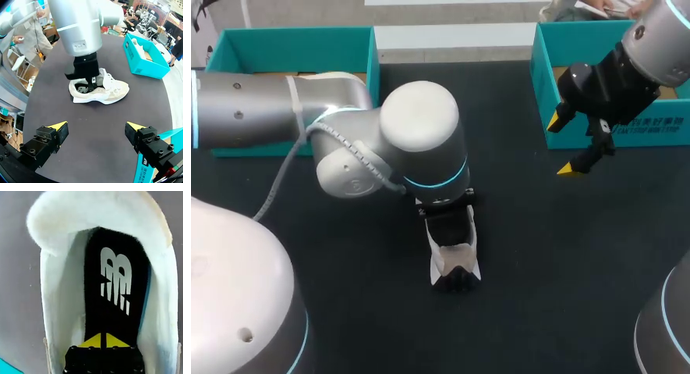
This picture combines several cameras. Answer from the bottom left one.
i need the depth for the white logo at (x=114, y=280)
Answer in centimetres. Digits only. 10.6
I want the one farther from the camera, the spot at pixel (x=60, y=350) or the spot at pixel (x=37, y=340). spot at pixel (x=37, y=340)
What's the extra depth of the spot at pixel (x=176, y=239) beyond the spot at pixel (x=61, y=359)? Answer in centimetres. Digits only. 4.0
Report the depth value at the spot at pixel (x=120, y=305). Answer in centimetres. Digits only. 10.6
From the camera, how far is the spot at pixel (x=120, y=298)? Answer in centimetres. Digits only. 10.6
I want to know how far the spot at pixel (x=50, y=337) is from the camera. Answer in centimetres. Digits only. 7.6
